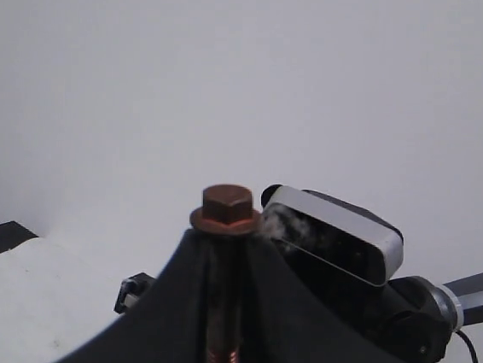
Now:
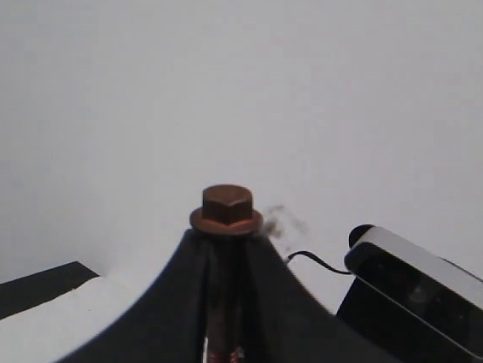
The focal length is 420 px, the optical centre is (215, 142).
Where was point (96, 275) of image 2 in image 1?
[35, 236]
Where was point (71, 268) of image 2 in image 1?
[7, 228]
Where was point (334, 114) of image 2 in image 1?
[285, 84]
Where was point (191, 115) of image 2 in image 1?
[142, 76]
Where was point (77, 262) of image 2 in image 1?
[14, 222]
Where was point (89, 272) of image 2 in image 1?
[26, 233]
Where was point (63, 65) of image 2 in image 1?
[2, 11]
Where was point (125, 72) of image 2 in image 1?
[72, 24]
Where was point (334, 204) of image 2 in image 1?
[280, 172]
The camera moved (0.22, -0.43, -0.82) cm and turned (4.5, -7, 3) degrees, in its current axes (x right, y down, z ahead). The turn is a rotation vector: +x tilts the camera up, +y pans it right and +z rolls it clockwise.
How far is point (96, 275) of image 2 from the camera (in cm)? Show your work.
Same point in image 1: (35, 236)
Lens distortion: small
Corrected for the turn = (35, 236) rotated by (-4.5, 7, -3) degrees = (96, 274)
Disparity in y = 274 - 275 = -1 px, too small to triangulate
Estimated depth ≈ 85.3 cm
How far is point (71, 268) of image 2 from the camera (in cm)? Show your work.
Same point in image 1: (7, 228)
Lens distortion: small
Corrected for the turn = (7, 228) rotated by (-4.5, 7, -3) degrees = (70, 267)
Disparity in x = 70 - 71 = -1 px, too small to triangulate
Estimated depth ≈ 83.4 cm
